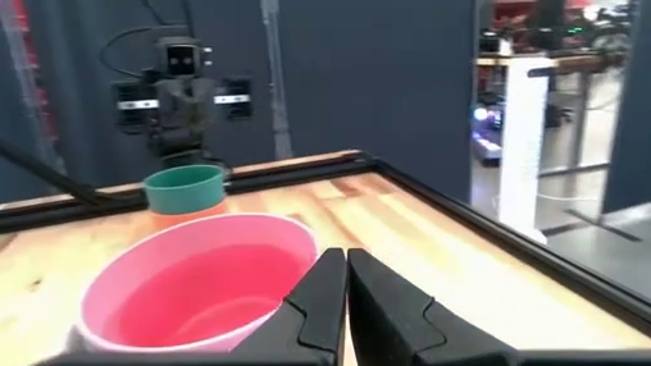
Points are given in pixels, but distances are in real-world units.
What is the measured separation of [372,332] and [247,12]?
161.1 centimetres

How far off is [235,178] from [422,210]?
357mm

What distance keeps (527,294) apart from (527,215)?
213.5 centimetres

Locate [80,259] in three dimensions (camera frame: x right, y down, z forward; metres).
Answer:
(-0.332, 0.103, 0.541)

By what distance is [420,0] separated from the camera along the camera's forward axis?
65.33 inches

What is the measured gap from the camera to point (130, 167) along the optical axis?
152.1 cm

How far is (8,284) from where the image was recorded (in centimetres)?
48.5

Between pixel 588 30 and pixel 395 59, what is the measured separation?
95.44 inches

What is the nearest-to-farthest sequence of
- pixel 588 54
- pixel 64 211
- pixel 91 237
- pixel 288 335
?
1. pixel 288 335
2. pixel 91 237
3. pixel 64 211
4. pixel 588 54

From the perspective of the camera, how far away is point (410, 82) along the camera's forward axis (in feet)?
5.692

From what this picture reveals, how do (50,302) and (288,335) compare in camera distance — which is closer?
(288,335)

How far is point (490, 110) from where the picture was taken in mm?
3571

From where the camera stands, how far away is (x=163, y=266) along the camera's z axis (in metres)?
0.301

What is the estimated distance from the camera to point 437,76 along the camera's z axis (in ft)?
5.771

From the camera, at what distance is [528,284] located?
16.40 inches

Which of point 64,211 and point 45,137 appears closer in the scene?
point 64,211

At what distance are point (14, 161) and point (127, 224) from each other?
0.206 metres

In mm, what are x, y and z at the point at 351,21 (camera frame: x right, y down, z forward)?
(99, -620, 1617)

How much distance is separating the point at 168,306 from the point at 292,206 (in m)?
0.384

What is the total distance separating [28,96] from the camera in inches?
54.86

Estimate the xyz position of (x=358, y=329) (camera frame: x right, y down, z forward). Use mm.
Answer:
(7, 31, 88)

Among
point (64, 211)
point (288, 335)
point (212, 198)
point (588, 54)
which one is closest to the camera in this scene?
point (288, 335)

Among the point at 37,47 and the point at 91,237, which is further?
the point at 37,47
